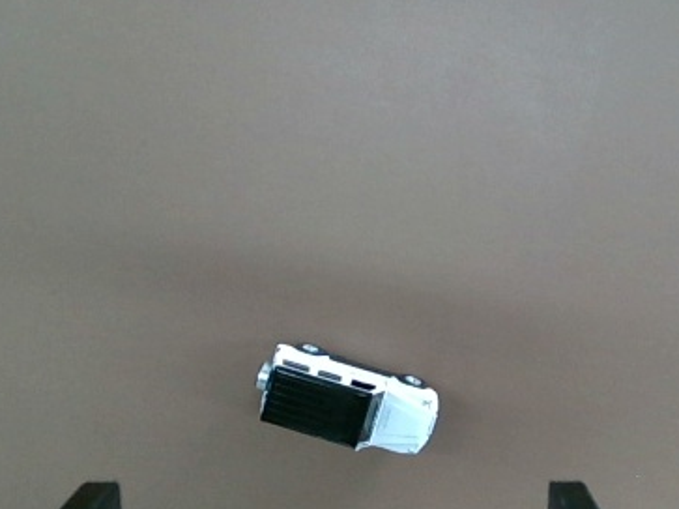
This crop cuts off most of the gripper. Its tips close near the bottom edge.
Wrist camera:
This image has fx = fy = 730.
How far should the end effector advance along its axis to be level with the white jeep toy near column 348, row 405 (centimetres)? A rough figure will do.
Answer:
33 cm.
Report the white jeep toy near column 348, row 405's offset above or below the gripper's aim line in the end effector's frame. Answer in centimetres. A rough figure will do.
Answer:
Down: 10 cm.
